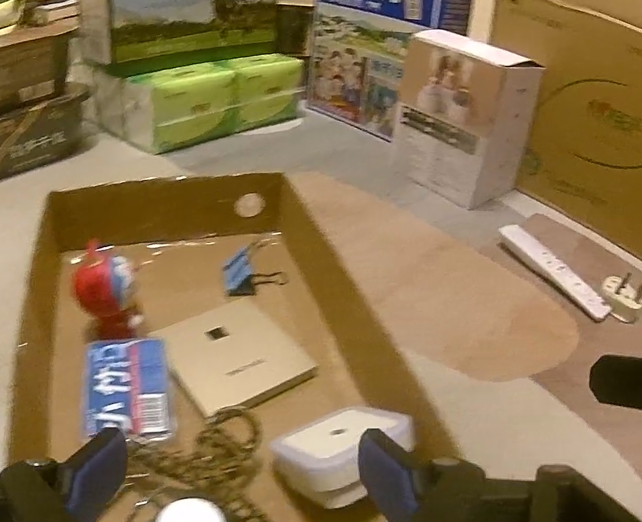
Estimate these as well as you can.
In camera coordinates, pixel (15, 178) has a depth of 21 inches.
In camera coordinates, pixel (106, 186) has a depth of 16 inches.
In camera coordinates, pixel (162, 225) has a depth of 17 inches.
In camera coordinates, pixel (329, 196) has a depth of 22 inches.
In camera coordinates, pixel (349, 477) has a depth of 9 inches.
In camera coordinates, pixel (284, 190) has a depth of 18 inches.
